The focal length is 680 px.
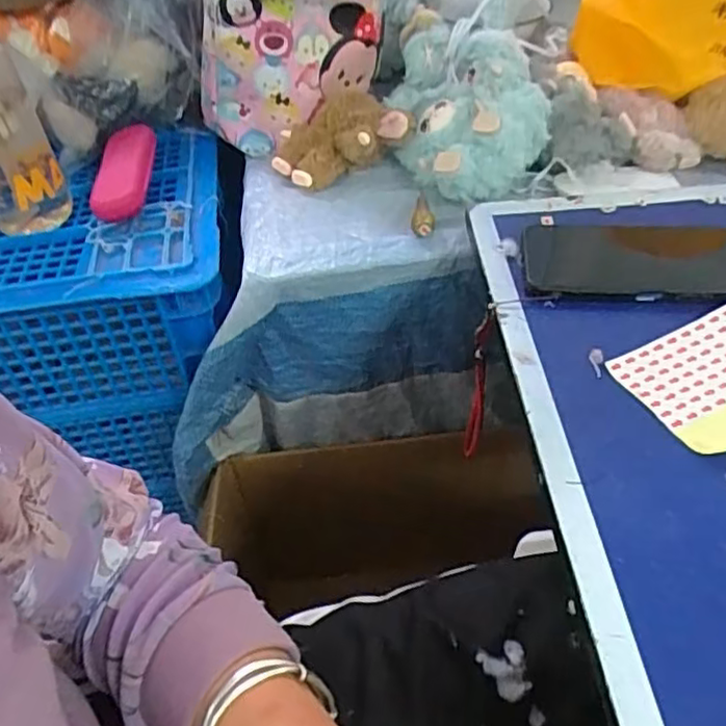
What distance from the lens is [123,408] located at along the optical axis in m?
0.68

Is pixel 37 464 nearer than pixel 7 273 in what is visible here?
Yes

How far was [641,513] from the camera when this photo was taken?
14.71 inches

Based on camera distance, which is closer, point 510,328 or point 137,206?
point 510,328

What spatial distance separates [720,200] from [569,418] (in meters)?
0.29

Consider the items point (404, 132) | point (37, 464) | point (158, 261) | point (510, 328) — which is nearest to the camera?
point (37, 464)

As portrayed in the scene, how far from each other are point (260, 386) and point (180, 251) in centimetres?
15.8

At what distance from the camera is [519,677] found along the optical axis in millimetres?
400

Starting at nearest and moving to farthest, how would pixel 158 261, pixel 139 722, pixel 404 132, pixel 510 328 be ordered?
pixel 139 722 < pixel 510 328 < pixel 158 261 < pixel 404 132

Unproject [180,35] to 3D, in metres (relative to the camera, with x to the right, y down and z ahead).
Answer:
(-0.181, -0.324, 0.671)

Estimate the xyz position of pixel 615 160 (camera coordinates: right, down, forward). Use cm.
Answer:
(24.3, -19.5, 65.2)

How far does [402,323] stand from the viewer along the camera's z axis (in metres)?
0.63

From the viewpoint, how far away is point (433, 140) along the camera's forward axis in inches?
25.18

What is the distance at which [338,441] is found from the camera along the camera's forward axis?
0.73 meters

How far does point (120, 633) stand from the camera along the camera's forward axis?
34.1 cm

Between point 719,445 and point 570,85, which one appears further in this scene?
point 570,85

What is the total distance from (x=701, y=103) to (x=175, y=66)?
52.4 cm

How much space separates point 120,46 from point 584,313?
0.55m

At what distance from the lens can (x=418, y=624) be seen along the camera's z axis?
1.446 ft

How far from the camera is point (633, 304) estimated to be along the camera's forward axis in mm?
489

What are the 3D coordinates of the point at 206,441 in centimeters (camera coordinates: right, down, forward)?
(-16.1, 8.1, 69.8)

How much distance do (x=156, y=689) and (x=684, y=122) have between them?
662 mm

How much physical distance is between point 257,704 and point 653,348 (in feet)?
1.09
